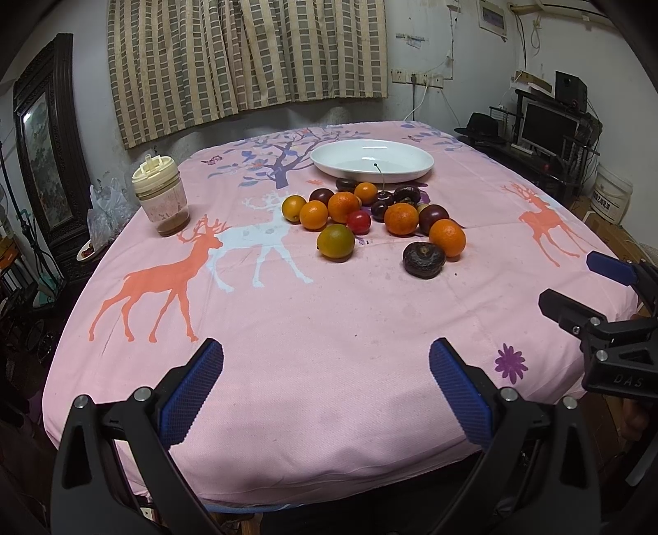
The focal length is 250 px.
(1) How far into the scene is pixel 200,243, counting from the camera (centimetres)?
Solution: 33.0
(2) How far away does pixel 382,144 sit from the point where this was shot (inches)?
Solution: 22.0
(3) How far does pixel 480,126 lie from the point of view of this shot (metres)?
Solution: 1.057
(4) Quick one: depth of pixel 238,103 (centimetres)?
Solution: 93.2
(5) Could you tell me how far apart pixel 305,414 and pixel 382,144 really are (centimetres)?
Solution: 59.8
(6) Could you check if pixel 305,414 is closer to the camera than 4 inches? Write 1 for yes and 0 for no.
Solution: 0
